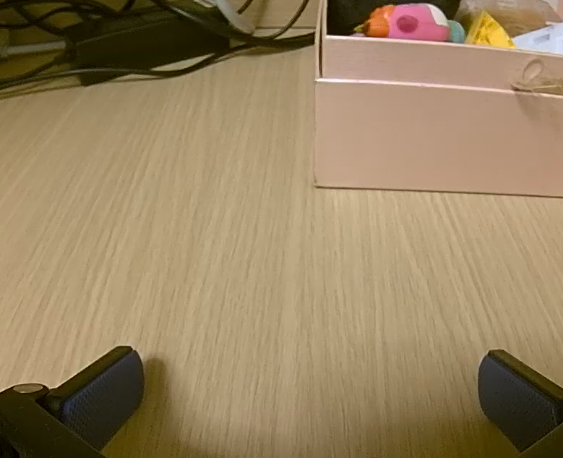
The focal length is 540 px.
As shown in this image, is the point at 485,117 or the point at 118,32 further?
the point at 118,32

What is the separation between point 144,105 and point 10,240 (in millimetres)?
129

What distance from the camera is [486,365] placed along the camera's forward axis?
0.131 metres

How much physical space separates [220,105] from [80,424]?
23.9cm

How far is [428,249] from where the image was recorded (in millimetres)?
206

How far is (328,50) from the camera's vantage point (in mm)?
205

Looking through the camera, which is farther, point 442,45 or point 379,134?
point 379,134

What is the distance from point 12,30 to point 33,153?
0.671 feet

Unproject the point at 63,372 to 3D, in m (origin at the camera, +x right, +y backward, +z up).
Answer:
(-0.071, -0.164, -0.047)

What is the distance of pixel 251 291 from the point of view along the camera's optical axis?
193 millimetres

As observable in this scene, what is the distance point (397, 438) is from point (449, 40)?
0.721 ft

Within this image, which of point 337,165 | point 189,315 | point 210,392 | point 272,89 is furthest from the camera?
point 272,89

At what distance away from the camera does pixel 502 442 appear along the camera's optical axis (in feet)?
0.457

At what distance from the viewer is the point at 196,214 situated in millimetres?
229

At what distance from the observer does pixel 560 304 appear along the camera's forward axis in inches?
7.07

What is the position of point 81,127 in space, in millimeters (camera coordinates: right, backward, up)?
(-116, -296, 58)

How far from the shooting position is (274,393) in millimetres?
158

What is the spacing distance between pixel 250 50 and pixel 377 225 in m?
0.212

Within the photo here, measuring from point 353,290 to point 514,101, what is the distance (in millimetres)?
103

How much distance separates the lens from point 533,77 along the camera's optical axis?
0.655 ft

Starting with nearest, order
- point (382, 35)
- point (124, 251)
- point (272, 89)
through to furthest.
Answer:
point (124, 251) → point (382, 35) → point (272, 89)

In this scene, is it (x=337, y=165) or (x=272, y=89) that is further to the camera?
(x=272, y=89)

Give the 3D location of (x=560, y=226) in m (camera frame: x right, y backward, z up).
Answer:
(0.120, -0.214, 0.001)
